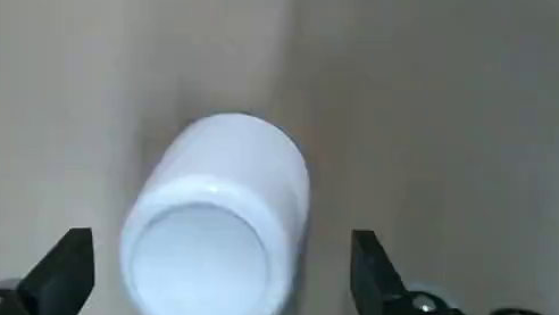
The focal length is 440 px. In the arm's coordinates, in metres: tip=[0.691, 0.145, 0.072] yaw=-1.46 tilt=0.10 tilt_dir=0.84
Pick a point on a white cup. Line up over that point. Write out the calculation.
White cup: pixel (213, 234)
Where the gripper would land: (225, 239)
Gap right in the picture ~ -0.001 m
Gap up in the picture ~ 0.009 m
Picture right, in the arm's axes = (cos(yaw), sin(yaw)) = (cos(-1.46), sin(-1.46)) = (0.111, -0.994)
Picture up, in the arm's axes = (-sin(yaw), cos(yaw)) = (0.994, 0.111)
Move = gap right * picture right + gap up * picture up = -0.001 * (0.111, -0.994) + 0.009 * (0.994, 0.111) = (0.009, 0.002) m
Target = tip + move = (0.691, 0.145) + (0.009, 0.002) = (0.700, 0.147) m
Distance to move = sqrt(0.009**2 + 0.002**2) = 0.009 m
Lined up to begin with (within 0.02 m)? 0.009 < 0.02, so yes
